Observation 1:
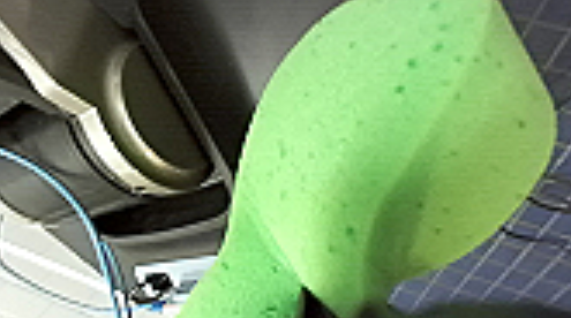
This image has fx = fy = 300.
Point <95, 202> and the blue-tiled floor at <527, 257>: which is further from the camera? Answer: Checking point <95, 202> against the blue-tiled floor at <527, 257>, the farther from the camera turns out to be the blue-tiled floor at <527, 257>.
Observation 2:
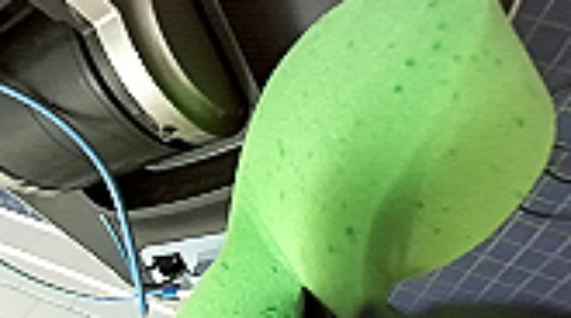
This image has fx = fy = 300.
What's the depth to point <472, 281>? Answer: Point <472, 281> is at a depth of 66.1 cm.
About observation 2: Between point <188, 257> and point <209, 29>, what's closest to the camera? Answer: Of point <209, 29> and point <188, 257>, the one nearer the lens is point <209, 29>.
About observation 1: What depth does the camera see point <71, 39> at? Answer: By my estimate, point <71, 39> is 17.4 cm from the camera.
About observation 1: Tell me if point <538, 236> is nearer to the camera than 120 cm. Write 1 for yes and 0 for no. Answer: 1
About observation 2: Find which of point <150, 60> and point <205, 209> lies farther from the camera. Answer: Of point <150, 60> and point <205, 209>, the one farther from the camera is point <205, 209>.
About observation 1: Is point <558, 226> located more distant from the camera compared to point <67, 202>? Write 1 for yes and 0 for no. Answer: 1
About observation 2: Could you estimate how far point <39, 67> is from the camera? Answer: The camera sees point <39, 67> at a depth of 15.4 cm.
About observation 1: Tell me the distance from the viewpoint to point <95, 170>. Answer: The estimated depth of point <95, 170> from the camera is 19.4 cm.
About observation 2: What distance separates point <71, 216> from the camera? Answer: The distance from the camera to point <71, 216> is 33.5 cm.
